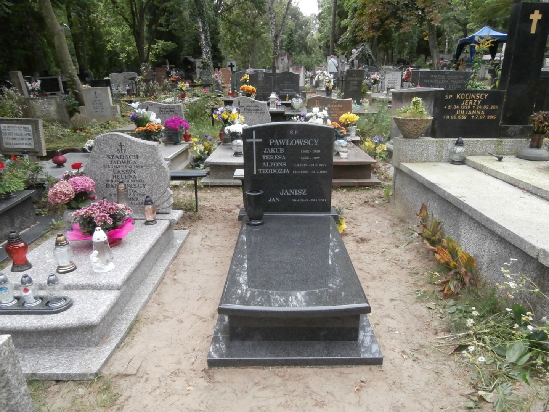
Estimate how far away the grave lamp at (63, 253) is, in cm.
248.4
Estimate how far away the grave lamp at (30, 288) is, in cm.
230.8
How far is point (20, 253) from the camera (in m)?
2.50
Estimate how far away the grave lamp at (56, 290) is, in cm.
216.3
